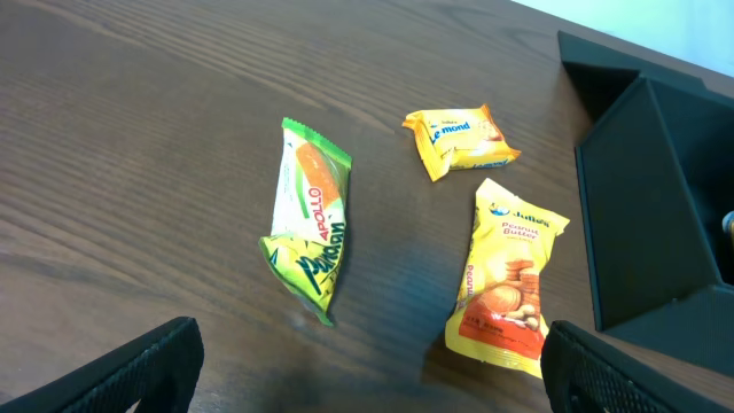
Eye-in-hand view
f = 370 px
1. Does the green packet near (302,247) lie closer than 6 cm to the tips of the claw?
No
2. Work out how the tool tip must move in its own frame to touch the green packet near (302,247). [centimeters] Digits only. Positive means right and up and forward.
[-3.5, -3.3, +9.6]
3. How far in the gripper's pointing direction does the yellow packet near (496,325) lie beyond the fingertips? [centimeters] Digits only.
8.0
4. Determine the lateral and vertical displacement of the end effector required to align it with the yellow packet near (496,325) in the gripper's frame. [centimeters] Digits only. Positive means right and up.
[+6.8, -7.2]
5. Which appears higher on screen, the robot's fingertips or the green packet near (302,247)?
The green packet near (302,247)
